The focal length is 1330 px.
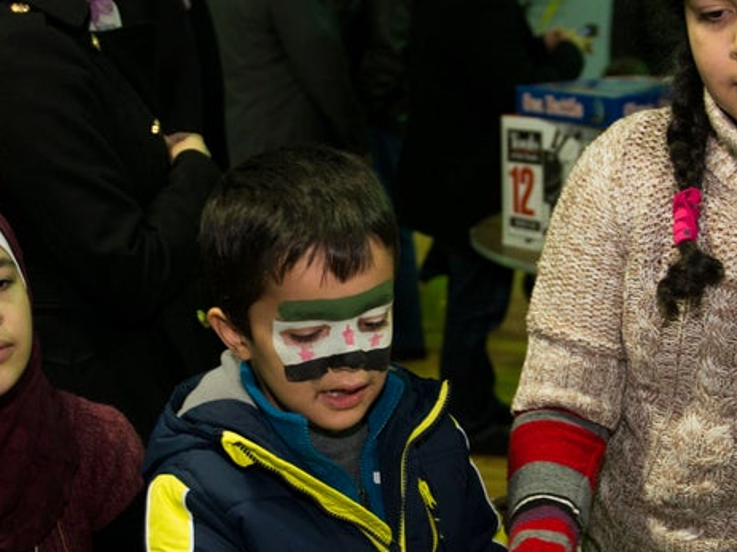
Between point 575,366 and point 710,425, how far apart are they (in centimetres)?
15

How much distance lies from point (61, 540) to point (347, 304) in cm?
49

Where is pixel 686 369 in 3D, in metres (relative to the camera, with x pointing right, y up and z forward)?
(0.33, -0.10, 1.44)

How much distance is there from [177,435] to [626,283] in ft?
1.71

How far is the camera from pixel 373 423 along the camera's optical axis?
154 centimetres

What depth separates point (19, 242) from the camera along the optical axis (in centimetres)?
201

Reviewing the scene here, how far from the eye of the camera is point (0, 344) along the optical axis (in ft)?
5.17

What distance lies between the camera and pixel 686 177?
4.74ft

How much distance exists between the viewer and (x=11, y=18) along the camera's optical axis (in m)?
1.92

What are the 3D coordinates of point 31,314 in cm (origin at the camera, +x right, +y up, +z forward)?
(-45, -5, 172)

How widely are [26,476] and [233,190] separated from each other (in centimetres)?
44

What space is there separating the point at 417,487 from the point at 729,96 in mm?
543

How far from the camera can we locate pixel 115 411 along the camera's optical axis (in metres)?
1.84

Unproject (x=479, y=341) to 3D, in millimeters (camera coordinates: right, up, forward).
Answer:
(337, -204, 4139)

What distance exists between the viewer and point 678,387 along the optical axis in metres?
1.45

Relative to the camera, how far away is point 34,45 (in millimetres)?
1912

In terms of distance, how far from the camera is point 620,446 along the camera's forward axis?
1519 millimetres
